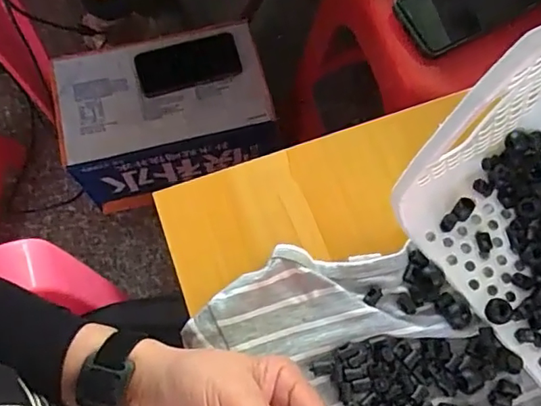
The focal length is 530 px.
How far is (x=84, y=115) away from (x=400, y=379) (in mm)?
679

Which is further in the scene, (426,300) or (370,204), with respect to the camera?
(370,204)

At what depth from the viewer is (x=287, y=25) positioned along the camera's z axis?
996 mm

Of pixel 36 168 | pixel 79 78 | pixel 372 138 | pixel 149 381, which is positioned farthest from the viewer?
pixel 36 168

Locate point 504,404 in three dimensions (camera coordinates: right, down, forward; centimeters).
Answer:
(15.7, 13.6, 35.5)

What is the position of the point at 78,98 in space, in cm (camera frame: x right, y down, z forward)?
(-31.1, -16.9, 85.4)

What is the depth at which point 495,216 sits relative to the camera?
40.0cm

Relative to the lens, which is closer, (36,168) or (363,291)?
(363,291)

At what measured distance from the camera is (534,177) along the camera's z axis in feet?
1.304

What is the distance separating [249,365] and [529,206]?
23.3cm

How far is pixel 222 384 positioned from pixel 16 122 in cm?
91.7

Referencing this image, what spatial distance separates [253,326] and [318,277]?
0.192ft

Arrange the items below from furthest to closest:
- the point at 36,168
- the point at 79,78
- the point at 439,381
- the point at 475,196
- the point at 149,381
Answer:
the point at 36,168 → the point at 79,78 → the point at 475,196 → the point at 439,381 → the point at 149,381

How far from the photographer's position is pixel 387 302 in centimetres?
38.5

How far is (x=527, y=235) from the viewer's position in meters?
0.389

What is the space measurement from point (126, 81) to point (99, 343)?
0.602m

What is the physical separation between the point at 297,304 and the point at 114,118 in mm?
572

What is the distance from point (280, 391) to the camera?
32.4 centimetres

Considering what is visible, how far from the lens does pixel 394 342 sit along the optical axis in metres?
0.370

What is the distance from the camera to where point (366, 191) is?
490mm

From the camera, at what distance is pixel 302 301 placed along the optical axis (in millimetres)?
382

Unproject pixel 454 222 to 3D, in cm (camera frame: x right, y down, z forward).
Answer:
(13.3, 1.4, 38.3)

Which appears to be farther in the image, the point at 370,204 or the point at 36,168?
the point at 36,168
